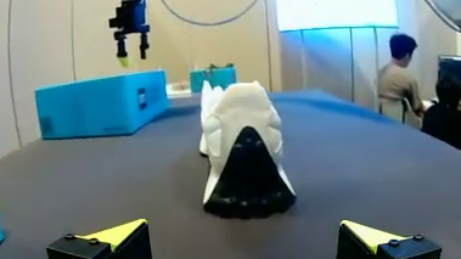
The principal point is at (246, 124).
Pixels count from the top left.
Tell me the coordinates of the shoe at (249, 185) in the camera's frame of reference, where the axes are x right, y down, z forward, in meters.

[0.004, 0.053, 0.232]

